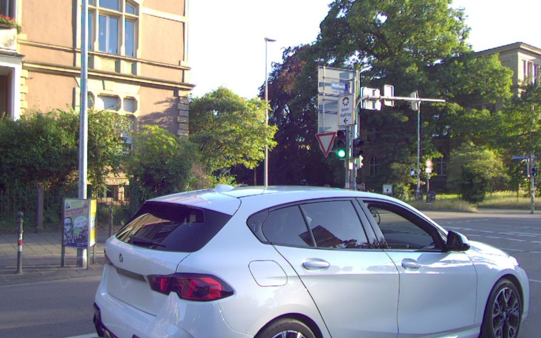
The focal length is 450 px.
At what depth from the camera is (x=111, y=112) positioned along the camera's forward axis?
49.3ft

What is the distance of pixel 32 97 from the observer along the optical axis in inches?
639

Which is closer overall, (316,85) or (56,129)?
(56,129)

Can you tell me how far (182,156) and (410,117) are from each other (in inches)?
1648

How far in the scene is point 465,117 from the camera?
48.5m

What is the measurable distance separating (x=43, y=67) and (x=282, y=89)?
49.3 meters

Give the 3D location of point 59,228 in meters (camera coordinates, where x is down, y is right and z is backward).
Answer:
(1.07, -3.97, -8.05)

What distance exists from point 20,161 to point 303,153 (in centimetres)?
5276

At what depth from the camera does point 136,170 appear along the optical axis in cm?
1380

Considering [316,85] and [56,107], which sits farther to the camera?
[316,85]

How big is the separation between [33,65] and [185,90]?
312 inches

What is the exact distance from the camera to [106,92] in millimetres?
18189

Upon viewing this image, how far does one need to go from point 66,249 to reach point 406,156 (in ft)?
135

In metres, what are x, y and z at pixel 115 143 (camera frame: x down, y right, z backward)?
(-0.85, -5.40, -15.20)

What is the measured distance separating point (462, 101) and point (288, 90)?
21308 millimetres

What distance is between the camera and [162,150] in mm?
13990

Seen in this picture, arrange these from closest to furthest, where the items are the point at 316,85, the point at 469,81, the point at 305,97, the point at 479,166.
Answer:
the point at 316,85
the point at 479,166
the point at 469,81
the point at 305,97

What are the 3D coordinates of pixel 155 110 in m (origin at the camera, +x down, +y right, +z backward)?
(-2.45, -5.07, -19.41)

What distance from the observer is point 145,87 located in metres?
19.1

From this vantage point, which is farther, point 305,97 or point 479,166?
point 305,97

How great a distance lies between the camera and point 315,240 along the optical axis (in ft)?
12.1

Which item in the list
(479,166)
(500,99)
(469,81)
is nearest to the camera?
(479,166)

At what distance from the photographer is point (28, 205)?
13.3m
